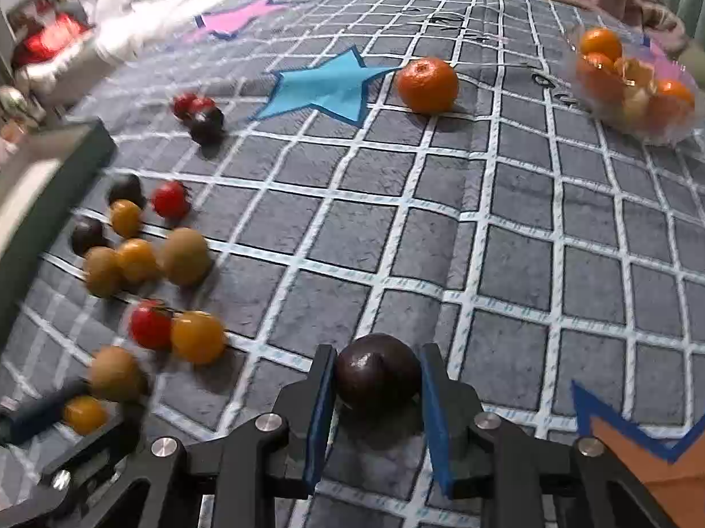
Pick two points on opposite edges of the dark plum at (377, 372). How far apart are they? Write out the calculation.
Real size ≈ 2.7 cm
Edges: (373, 333), (382, 413)
Size in pixels = √((382 − 373)² + (413 − 333)²) = 81 px
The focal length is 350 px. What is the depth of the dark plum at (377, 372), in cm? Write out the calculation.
Distance from the camera = focal length × real size ÷ size in pixels = 350 × 2.7 ÷ 81 = 11.7 cm
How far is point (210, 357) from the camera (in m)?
0.126
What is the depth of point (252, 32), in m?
0.335
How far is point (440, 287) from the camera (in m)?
0.143
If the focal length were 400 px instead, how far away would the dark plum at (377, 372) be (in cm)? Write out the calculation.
Distance from the camera = focal length × real size ÷ size in pixels = 400 × 2.7 ÷ 81 = 13.3 cm
